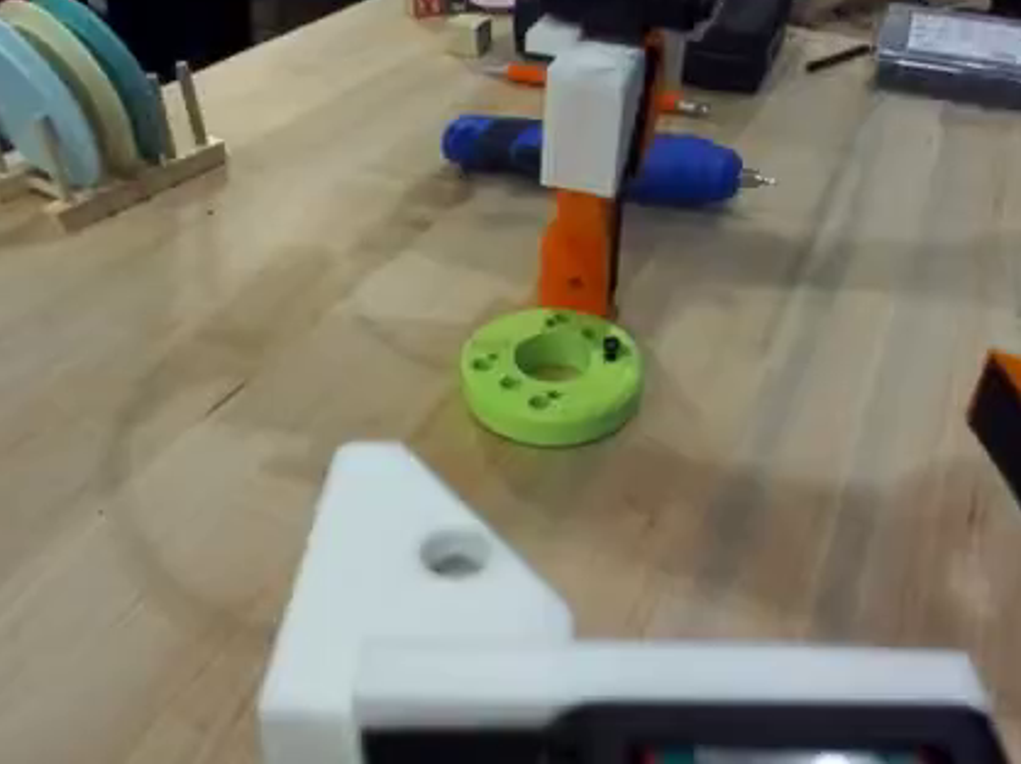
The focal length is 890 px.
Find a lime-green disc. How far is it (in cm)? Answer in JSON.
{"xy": [553, 362], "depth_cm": 45.0}
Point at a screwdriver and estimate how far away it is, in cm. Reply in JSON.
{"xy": [692, 176], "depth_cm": 57.6}
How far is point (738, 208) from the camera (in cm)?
60.7
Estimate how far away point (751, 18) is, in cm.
77.7
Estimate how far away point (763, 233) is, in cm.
58.0
